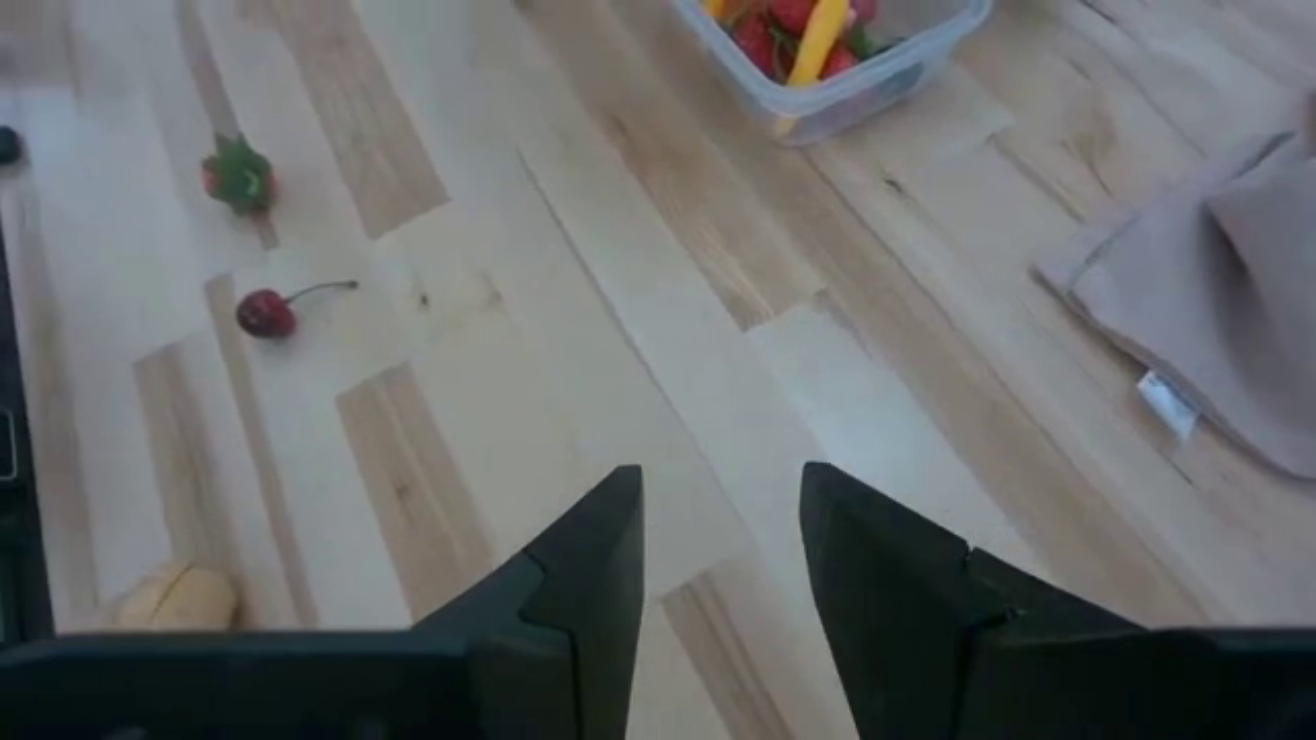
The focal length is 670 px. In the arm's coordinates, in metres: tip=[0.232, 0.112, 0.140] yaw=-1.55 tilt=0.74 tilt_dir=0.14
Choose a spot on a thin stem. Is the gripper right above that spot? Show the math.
Thin stem: at (344, 284)
Going straight down, the gripper lands at: (733, 576)
Gap right in the image ≈ -0.190 m
Gap up in the image ≈ 0.141 m
Image right, in the arm's axes = (cos(yaw), sin(yaw)) = (cos(-1.55), sin(-1.55)) = (0.021, -1.000)
Image up, in the arm's axes = (-sin(yaw), cos(yaw)) = (1.000, 0.021)
Move = gap right × image right + gap up × image up = -0.190 × (0.021, -1.000) + 0.141 × (1.000, 0.021) = (0.137, 0.193) m
Goal = tip + move = (0.232, 0.112) + (0.137, 0.193) = (0.369, 0.305) m
Length of the move = √(0.137² + 0.193²) = 0.237 m
Lined up (within 0.02 m)? 0.237 ≥ 0.02, so no
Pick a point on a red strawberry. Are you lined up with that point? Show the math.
Red strawberry: at (268, 319)
Going straight down, the gripper lands at: (733, 576)
Gap right in the image ≈ -0.214 m
Gap up in the image ≈ 0.114 m
Image right, in the arm's axes = (cos(yaw), sin(yaw)) = (cos(-1.55), sin(-1.55)) = (0.021, -1.000)
Image up, in the arm's axes = (-sin(yaw), cos(yaw)) = (1.000, 0.021)
Move = gap right × image right + gap up × image up = -0.214 × (0.021, -1.000) + 0.114 × (1.000, 0.021) = (0.110, 0.216) m
Goal = tip + move = (0.232, 0.112) + (0.110, 0.216) = (0.342, 0.328) m
Length of the move = √(0.110² + 0.216²) = 0.242 m
Lined up (within 0.02 m)? 0.242 ≥ 0.02, so no
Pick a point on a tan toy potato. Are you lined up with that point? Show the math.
Tan toy potato: at (179, 599)
Going straight down, the gripper lands at: (733, 576)
Gap right in the image ≈ -0.205 m
Gap up in the image ≈ -0.012 m
Image right, in the arm's axes = (cos(yaw), sin(yaw)) = (cos(-1.55), sin(-1.55)) = (0.021, -1.000)
Image up, in the arm's axes = (-sin(yaw), cos(yaw)) = (1.000, 0.021)
Move = gap right × image right + gap up × image up = -0.205 × (0.021, -1.000) + (-0.012) × (1.000, 0.021) = (-0.016, 0.205) m
Goal = tip + move = (0.232, 0.112) + (-0.016, 0.205) = (0.216, 0.317) m
Length of the move = √((-0.016)² + 0.205²) = 0.206 m
Lined up (within 0.02 m)? 0.206 ≥ 0.02, so no
